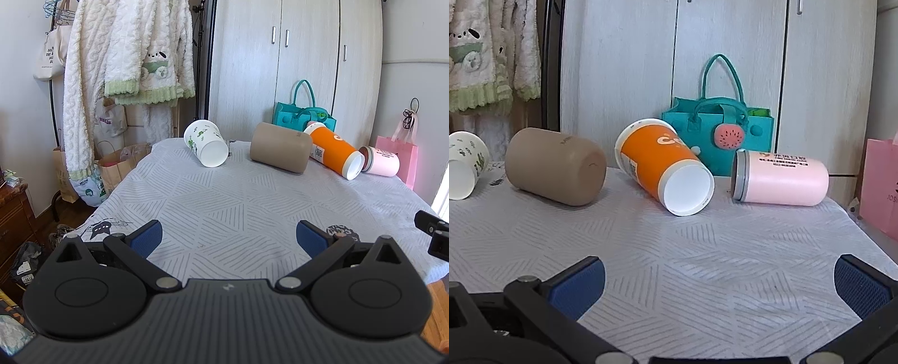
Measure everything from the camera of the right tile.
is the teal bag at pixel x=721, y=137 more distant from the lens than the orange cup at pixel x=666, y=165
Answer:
Yes
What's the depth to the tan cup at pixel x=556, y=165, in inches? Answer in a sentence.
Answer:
The depth of the tan cup at pixel x=556, y=165 is 14 in.
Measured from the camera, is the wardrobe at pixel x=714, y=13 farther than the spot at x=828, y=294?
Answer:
Yes
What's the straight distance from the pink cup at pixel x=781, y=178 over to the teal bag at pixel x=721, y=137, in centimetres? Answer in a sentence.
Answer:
Measured point to point, the pink cup at pixel x=781, y=178 and the teal bag at pixel x=721, y=137 are 52 cm apart.
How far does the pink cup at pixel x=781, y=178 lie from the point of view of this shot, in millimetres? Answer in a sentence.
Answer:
The z-distance from the camera to the pink cup at pixel x=781, y=178 is 402 mm.
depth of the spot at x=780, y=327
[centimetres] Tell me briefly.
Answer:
The spot at x=780, y=327 sits 21 cm from the camera.
